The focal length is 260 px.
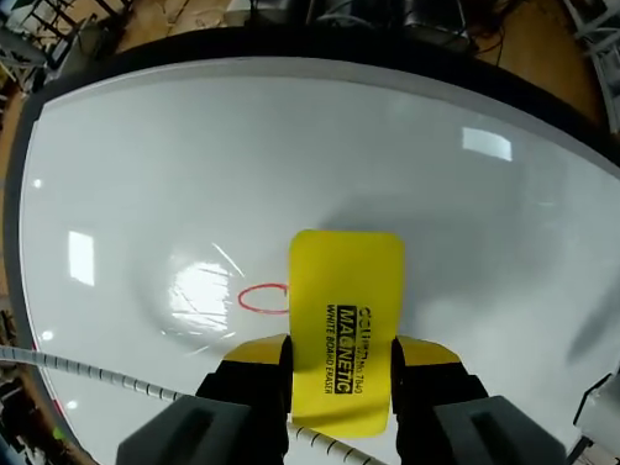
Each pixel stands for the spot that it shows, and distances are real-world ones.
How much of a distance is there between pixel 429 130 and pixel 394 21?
2.600 ft

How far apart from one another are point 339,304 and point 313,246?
0.085 feet

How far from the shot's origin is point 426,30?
564mm

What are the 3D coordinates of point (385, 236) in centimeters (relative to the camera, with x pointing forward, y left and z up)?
(10.2, -3.1, -0.2)

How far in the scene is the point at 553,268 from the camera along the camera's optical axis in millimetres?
139

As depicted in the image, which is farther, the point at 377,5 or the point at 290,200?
the point at 377,5

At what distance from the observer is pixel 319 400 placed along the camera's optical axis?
10.3 centimetres

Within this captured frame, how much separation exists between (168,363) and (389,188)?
8.10 inches

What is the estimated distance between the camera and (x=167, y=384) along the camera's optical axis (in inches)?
6.50

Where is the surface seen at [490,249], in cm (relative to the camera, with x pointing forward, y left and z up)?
(14.4, -12.0, -1.2)

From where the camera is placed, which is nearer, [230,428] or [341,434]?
[230,428]

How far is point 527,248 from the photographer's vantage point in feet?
0.462

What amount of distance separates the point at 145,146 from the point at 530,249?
297 mm

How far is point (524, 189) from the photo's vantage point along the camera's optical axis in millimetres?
139

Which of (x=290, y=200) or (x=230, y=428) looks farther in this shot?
(x=290, y=200)

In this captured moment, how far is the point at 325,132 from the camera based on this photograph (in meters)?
0.149

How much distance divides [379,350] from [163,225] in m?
0.153

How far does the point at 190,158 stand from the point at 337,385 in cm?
15.8

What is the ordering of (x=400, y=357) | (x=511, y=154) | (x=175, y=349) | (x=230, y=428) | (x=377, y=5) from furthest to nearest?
(x=377, y=5), (x=175, y=349), (x=511, y=154), (x=400, y=357), (x=230, y=428)

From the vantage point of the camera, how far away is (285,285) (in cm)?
15.4

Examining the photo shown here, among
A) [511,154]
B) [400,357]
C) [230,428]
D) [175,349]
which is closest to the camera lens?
[230,428]

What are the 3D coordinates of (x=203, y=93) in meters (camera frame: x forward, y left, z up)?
(0.154, 0.079, 0.097)

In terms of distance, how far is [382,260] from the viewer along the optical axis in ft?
0.335
